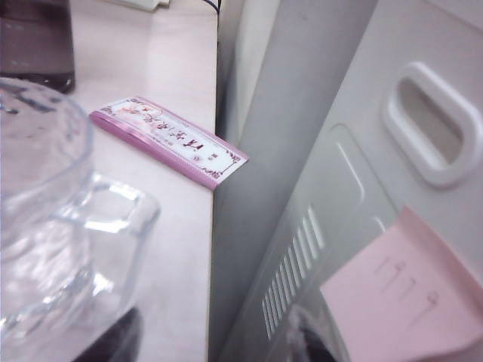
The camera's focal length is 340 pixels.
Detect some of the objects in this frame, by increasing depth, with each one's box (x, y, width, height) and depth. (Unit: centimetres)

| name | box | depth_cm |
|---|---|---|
| pink sticky note | [321, 208, 162, 154] | 17.3 |
| white plastic object | [383, 62, 100, 125] | 18.2 |
| white plastic object | [219, 0, 264, 362] | 25.3 |
| dark glass bottle | [0, 0, 75, 93] | 27.5 |
| pink paper packet | [89, 97, 159, 93] | 29.1 |

